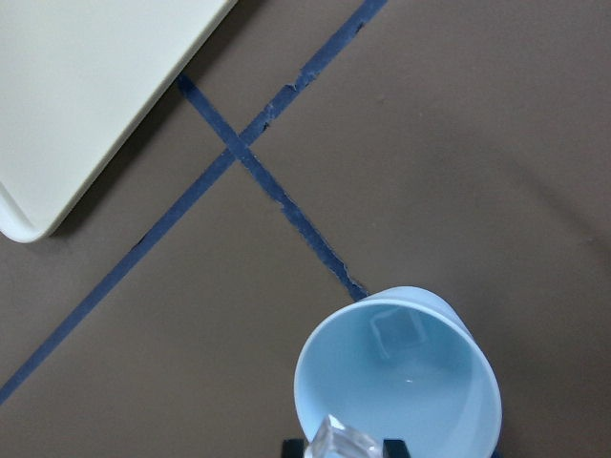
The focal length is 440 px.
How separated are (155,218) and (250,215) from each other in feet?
0.23

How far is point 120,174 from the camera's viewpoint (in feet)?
0.97

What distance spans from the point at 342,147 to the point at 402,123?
3.5 cm

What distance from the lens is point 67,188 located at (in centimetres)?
31.0

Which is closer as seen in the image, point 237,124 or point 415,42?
point 415,42

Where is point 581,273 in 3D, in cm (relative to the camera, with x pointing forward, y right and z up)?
(21.4, 13.4, -2.2)

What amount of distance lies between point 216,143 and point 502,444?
0.23 metres

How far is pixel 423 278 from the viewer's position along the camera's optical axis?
238 mm

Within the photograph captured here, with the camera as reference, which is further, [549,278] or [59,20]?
[59,20]

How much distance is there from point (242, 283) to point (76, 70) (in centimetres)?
18.6

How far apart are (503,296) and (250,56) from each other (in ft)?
0.64

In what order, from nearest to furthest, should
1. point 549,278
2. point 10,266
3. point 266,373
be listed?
point 549,278 → point 266,373 → point 10,266

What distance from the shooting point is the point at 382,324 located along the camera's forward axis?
23.7 cm

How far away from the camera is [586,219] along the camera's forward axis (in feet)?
0.70

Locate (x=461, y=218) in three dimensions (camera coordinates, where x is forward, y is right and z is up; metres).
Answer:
(0.230, 0.081, 0.005)

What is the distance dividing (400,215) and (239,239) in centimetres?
9.9

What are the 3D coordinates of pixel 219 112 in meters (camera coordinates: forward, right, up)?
(0.270, -0.054, 0.071)

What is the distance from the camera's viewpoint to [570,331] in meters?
0.22

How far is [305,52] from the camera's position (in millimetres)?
250

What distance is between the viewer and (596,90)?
0.680 feet

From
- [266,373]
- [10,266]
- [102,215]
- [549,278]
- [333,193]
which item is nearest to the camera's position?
[549,278]

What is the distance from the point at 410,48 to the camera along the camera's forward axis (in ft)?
0.76
